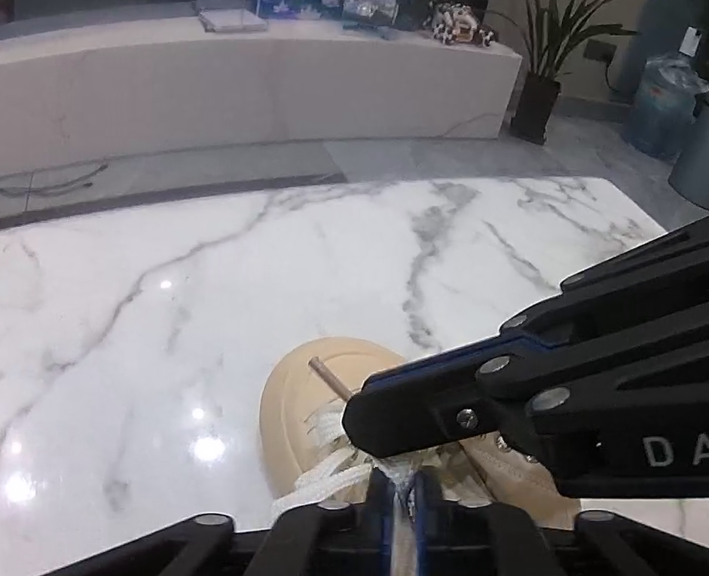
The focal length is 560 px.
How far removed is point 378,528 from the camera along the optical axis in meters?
0.109

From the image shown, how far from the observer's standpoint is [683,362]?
75 millimetres

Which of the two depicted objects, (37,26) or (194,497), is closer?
(194,497)

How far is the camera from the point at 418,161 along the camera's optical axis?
1.554 meters

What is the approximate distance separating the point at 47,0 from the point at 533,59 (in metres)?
1.518

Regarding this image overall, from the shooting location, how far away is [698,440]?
67 mm

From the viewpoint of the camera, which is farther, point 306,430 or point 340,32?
point 340,32

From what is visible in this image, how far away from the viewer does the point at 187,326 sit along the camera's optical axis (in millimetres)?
377

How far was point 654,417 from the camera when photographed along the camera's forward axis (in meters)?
0.072

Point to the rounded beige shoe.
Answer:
[314,402]

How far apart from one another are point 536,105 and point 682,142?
70.5 centimetres

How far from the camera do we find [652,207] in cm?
165.2

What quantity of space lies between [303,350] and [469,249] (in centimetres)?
25.4

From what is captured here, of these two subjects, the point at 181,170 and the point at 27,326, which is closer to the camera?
the point at 27,326

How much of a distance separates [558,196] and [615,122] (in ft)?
6.400

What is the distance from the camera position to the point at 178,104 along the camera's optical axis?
1.324m

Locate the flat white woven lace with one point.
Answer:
(322, 474)

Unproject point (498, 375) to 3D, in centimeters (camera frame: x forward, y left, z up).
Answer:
(10.8, -2.8, -1.7)

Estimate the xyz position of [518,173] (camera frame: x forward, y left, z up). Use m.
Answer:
(1.622, -0.486, 0.351)
